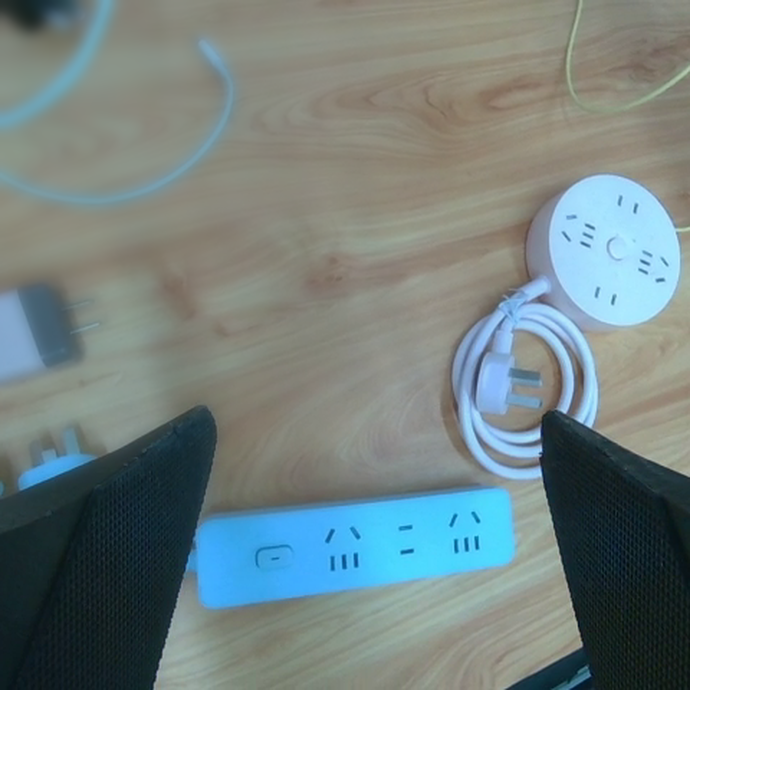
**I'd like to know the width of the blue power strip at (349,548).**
~4.3 cm

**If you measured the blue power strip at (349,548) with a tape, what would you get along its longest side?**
~17.1 cm

